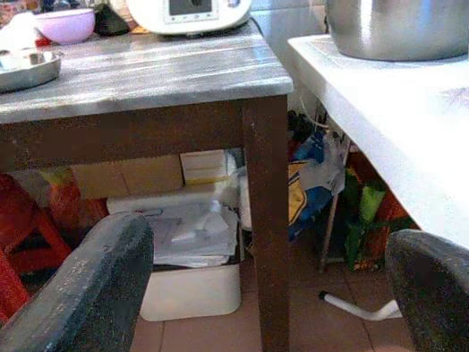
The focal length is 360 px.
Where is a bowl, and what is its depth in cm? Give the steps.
Pixel: (67, 27)
Edge pixels: (39, 30), (94, 24)
Apparent span = √((94 - 39)² + (30 - 24)²) = 55 px
Physical span ≈ 12.6 cm
Distance from the camera = focal length · physical span / apparent span = 360 · 12.6 / 55 = 82.5 cm
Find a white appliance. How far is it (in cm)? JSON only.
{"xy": [163, 17], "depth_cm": 75.1}
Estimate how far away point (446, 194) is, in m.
0.21
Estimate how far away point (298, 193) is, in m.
0.86
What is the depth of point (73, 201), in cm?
110.3
